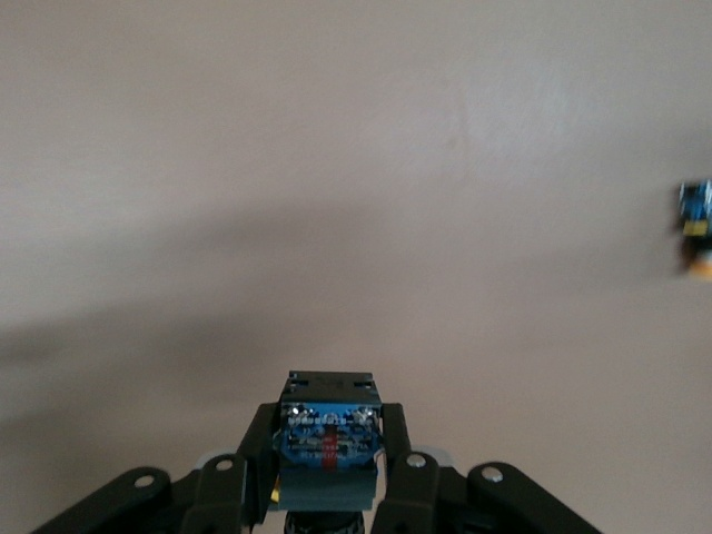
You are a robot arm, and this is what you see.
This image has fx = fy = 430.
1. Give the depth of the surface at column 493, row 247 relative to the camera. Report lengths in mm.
363 mm.
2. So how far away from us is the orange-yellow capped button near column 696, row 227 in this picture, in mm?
345 mm.
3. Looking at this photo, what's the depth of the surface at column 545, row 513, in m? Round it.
0.09 m.
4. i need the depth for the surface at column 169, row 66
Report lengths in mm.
334 mm.
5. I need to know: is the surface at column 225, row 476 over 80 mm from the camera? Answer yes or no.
Yes.
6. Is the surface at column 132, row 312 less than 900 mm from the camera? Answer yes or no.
Yes.
